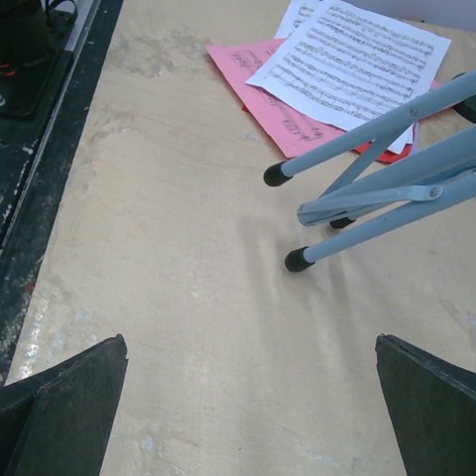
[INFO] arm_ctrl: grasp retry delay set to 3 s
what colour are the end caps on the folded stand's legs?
Black

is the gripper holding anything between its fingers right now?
No, there is nothing between the gripper's fingers.

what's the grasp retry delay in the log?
The grasp retry delay is set to 3 s.

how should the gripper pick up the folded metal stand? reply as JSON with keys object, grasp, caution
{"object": "folded metal stand", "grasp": "close firmly across one of the tubes, away from the hinged joints", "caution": "lift slowly, the legs may swing open and drag the papers"}

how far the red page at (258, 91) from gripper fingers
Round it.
0.45m

